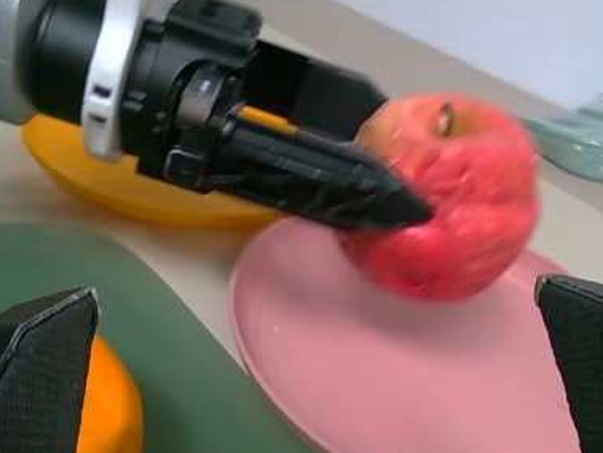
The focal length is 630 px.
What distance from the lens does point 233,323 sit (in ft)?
0.859

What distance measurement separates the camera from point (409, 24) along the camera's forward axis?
74.8 cm

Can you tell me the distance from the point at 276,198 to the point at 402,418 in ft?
0.354

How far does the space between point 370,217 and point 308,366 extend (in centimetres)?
8.3

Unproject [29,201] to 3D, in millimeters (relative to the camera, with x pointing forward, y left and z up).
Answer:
(327, 145, 13)

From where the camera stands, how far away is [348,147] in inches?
8.04

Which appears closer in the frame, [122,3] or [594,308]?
[594,308]

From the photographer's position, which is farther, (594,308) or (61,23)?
(61,23)

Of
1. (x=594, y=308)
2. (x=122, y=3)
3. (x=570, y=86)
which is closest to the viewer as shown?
(x=594, y=308)

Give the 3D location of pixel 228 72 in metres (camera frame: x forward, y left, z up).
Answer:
(0.203, 0.023, 0.049)

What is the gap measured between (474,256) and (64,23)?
159 mm

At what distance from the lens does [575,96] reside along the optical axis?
2.022 feet

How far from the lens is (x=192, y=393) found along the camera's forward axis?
238 mm

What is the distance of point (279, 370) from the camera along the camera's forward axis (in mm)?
259

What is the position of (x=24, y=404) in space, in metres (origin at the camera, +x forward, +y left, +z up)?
(0.070, 0.032, -0.021)

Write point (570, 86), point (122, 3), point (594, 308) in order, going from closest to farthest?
point (594, 308)
point (122, 3)
point (570, 86)

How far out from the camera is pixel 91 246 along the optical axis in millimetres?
304

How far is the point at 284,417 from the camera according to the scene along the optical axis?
0.232 meters

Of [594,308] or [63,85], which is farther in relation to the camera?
[63,85]

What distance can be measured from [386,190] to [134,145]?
8.5 cm

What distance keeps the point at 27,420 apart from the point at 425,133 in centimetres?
17.9

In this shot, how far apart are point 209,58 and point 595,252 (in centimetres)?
32.5

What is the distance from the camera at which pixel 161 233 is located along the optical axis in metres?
0.327
